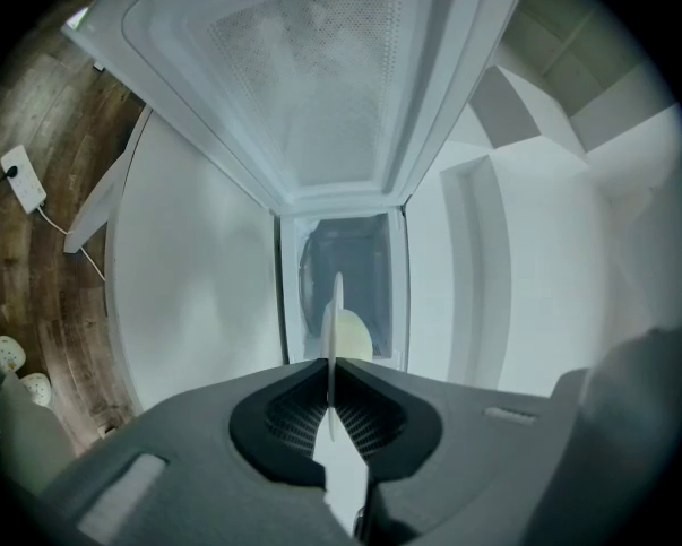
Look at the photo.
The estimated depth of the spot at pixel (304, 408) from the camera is 7.7 centimeters.
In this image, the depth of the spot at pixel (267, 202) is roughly 24.9 centimeters.
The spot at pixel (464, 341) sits 61.8 centimeters from the camera.
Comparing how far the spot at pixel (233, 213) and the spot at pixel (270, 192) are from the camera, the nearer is the spot at pixel (233, 213).
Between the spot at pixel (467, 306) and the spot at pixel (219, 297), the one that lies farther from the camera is the spot at pixel (467, 306).
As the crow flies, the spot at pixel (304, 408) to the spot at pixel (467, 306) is 77.6 centimeters.
